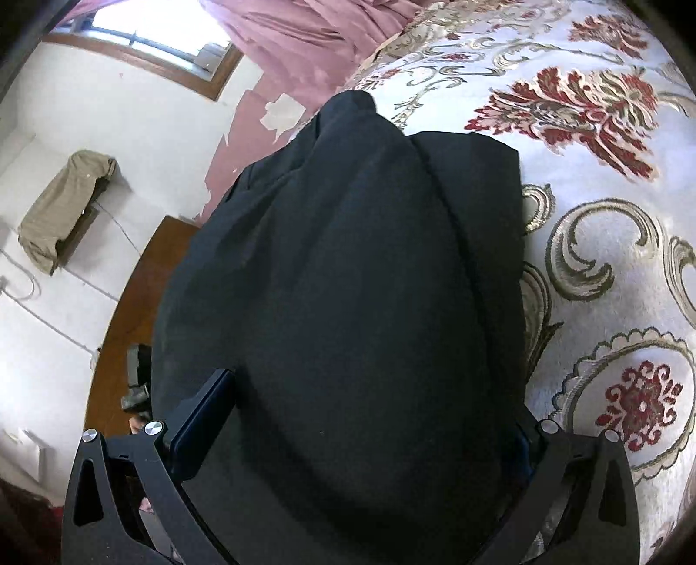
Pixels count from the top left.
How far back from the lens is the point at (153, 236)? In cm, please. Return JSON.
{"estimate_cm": 130}

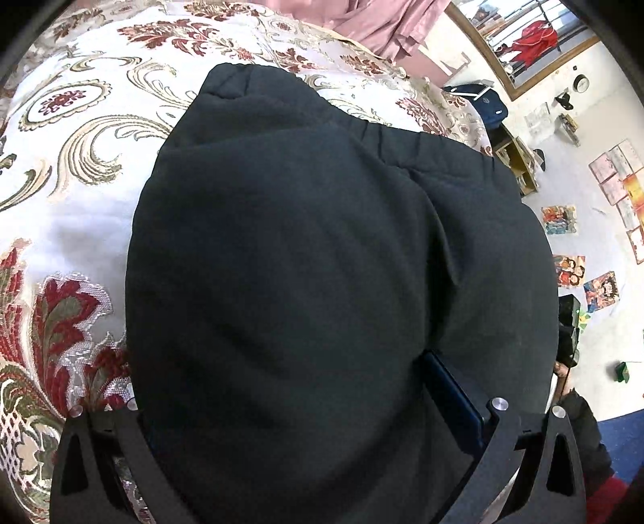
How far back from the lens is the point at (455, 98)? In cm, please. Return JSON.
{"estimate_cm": 78}

